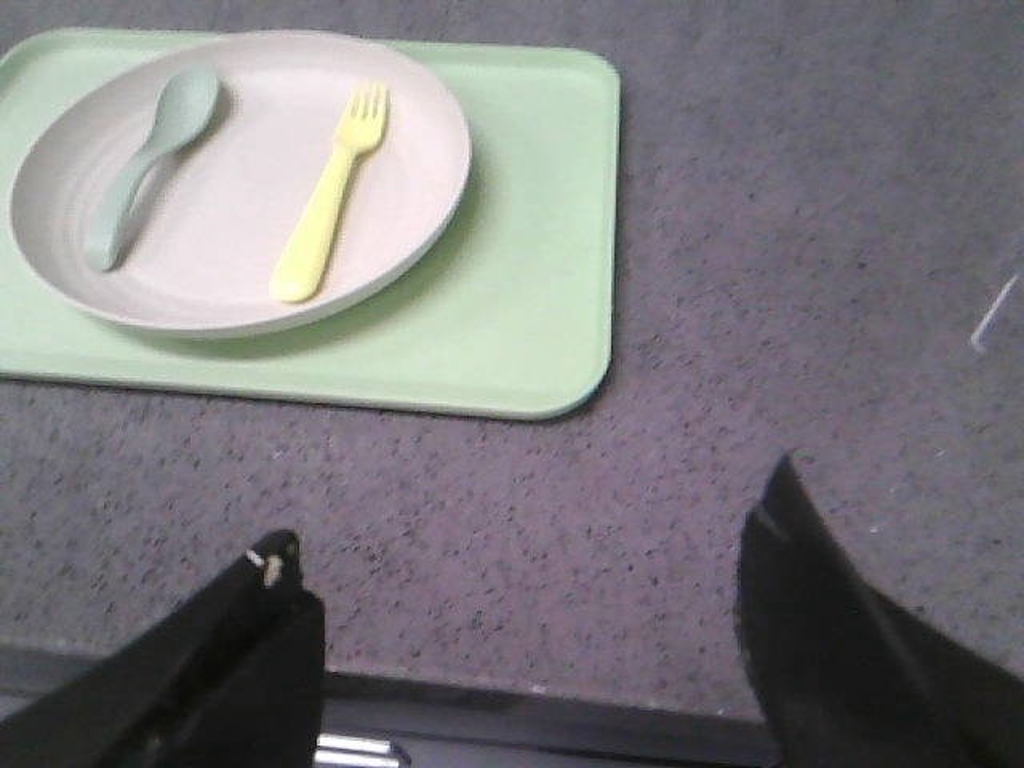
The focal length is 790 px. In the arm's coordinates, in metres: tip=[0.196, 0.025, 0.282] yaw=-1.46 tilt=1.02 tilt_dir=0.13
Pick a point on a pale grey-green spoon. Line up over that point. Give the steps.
Pale grey-green spoon: at (186, 103)
Spot straight below the gripper: below the picture
Gap right in the picture ≈ -0.187 m
Gap up in the picture ≈ 0.346 m
Picture right, in the arm's axes = (cos(yaw), sin(yaw)) = (cos(-1.46), sin(-1.46)) = (0.111, -0.994)
Picture up, in the arm's axes = (-sin(yaw), cos(yaw)) = (0.994, 0.111)
Move = gap right · picture right + gap up · picture up = -0.187 · (0.111, -0.994) + 0.346 · (0.994, 0.111) = (0.323, 0.224) m
Target = tip + move = (0.196, 0.025) + (0.323, 0.224) = (0.519, 0.249) m
Length of the move = √(0.323² + 0.224²) = 0.393 m
Lined up to begin with (within 0.02 m)? 0.393 ≥ 0.02, so no
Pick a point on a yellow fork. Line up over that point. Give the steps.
Yellow fork: at (300, 268)
Spot straight below the gripper: below the picture
Gap right in the picture ≈ -0.109 m
Gap up in the picture ≈ 0.224 m
Picture right, in the arm's axes = (cos(yaw), sin(yaw)) = (cos(-1.46), sin(-1.46)) = (0.111, -0.994)
Picture up, in the arm's axes = (-sin(yaw), cos(yaw)) = (0.994, 0.111)
Move = gap right · picture right + gap up · picture up = -0.109 · (0.111, -0.994) + 0.224 · (0.994, 0.111) = (0.211, 0.133) m
Target = tip + move = (0.196, 0.025) + (0.211, 0.133) = (0.407, 0.158) m
Length of the move = √(0.211² + 0.133²) = 0.249 m
Lined up to begin with (within 0.02 m)? 0.249 ≥ 0.02, so no
